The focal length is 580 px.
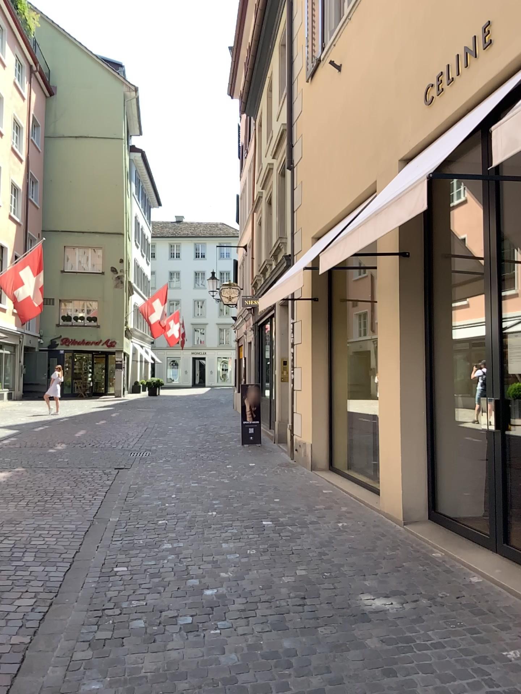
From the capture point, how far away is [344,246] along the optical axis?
4.51m

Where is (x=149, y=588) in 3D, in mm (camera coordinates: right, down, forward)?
(-765, 1658, 3943)

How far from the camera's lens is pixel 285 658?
9.77 ft

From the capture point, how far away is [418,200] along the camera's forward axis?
369cm

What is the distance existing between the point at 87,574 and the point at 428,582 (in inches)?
95.1

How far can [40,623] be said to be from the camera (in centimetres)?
345

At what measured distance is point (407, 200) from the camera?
368 centimetres

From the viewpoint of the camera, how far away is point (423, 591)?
3805mm

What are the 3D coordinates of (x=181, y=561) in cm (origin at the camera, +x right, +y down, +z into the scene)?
(-61, 166, 445)

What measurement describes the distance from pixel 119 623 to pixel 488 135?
3.35 metres

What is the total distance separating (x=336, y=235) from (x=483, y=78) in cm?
152

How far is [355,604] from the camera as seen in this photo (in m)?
3.61

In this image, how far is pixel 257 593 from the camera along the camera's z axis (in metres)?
3.81

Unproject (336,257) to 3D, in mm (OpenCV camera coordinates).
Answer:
(599, -701, 4637)

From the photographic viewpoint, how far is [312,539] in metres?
4.91
